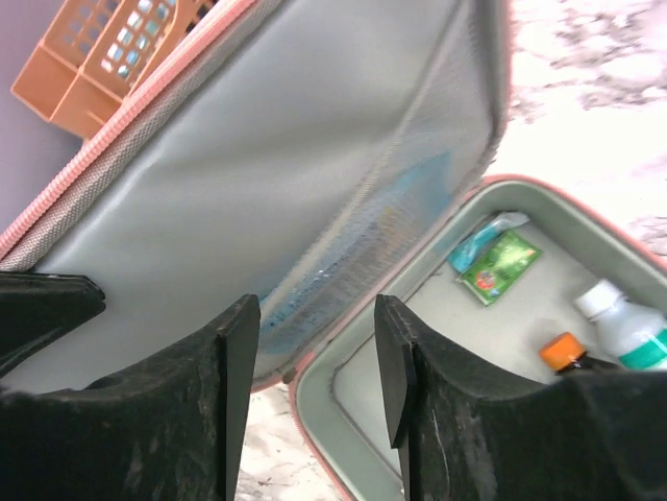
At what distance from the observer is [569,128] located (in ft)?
1.165

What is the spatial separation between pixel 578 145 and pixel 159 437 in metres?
0.392

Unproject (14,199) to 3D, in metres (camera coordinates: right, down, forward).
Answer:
(-0.399, -0.065, 0.503)

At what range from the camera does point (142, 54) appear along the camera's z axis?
1.544ft

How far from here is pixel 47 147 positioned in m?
0.526

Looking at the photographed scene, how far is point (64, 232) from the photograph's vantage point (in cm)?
11.6

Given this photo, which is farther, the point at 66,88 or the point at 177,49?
the point at 66,88

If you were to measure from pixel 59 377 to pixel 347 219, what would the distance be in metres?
0.134

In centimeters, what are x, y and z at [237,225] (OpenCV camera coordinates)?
(-3.7, -1.0, 15.3)

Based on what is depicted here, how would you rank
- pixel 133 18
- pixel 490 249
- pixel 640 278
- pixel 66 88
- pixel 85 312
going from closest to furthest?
pixel 85 312, pixel 640 278, pixel 490 249, pixel 133 18, pixel 66 88

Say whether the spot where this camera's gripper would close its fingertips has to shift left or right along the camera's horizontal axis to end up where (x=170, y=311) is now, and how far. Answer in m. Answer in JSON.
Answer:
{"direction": "left", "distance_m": 0.059}

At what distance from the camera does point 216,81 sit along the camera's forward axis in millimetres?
111

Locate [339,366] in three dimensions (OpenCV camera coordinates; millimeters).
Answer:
(3, 106, 379)

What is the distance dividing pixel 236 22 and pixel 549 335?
321 mm

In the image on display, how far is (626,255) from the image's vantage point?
0.259 metres

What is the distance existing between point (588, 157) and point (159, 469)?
391mm

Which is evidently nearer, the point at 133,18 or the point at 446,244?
the point at 446,244

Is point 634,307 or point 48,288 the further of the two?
point 634,307

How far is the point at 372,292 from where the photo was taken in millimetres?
304

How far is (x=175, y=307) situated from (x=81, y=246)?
51 millimetres

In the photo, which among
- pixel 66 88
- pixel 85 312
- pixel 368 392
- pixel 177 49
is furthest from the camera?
pixel 66 88

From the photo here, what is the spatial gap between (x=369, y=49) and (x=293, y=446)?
0.355 meters

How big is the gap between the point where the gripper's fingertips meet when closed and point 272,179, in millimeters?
48

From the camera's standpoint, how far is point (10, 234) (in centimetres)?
11.3

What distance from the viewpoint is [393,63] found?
0.145 metres

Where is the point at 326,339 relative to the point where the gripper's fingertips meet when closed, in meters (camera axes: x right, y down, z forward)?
(0.000, 0.047, 0.156)

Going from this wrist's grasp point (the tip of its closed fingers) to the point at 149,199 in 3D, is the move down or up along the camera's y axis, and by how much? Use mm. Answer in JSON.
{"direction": "up", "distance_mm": 34}
